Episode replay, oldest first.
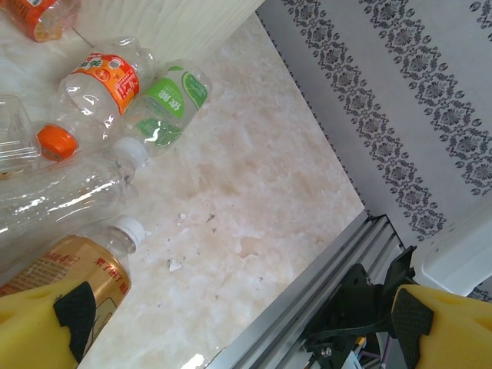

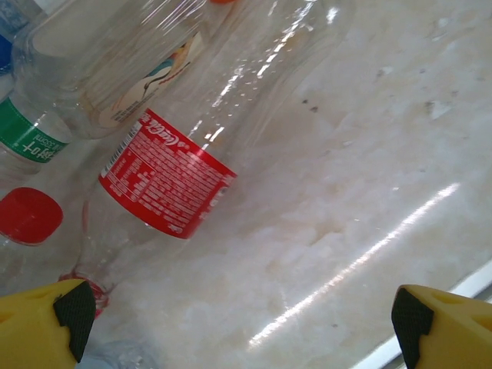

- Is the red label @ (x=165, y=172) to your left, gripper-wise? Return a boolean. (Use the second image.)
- True
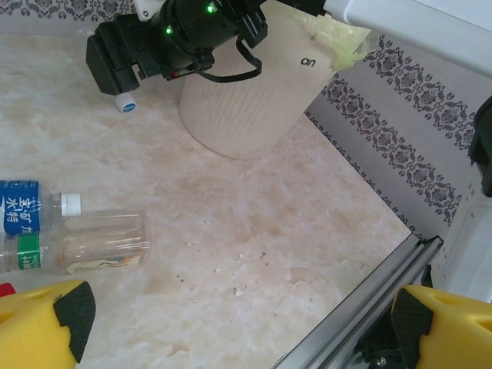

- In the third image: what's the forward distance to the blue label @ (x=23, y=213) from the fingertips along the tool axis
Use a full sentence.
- The approach depth from the fingertips to the blue label @ (x=23, y=213) is about 8.0 inches.
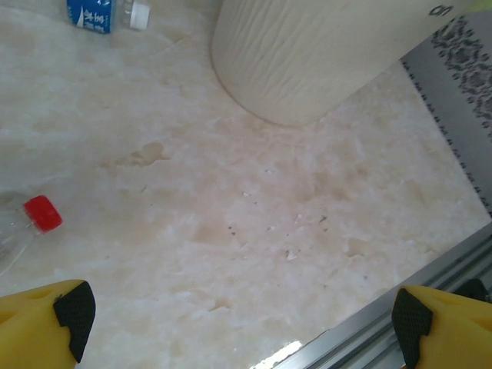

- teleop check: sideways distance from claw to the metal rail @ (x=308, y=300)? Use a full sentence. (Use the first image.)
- The lateral shift required before the jaws line up with the metal rail @ (x=308, y=300) is 3.6 inches right.
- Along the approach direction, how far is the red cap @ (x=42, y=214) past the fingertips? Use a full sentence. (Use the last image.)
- The red cap @ (x=42, y=214) lies ahead of the gripper tips, along the gripper axis, by 5.9 inches.
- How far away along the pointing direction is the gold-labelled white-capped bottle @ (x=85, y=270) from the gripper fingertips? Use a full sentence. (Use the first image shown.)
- The axial distance from the jaws to the gold-labelled white-capped bottle @ (x=85, y=270) is 3.3 inches.
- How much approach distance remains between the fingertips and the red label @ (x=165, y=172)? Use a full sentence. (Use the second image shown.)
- The forward offset of the red label @ (x=165, y=172) from the gripper's fingertips along the tool axis is 2.5 inches.
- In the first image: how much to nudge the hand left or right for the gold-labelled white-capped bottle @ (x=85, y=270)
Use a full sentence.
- In the left-right direction, the gold-labelled white-capped bottle @ (x=85, y=270) is displaced from the claw by 4.1 inches left.
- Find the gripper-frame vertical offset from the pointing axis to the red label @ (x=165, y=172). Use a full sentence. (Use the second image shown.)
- The up/down move of the end effector in its own frame that lines it up with the red label @ (x=165, y=172) is 0.6 inches up.
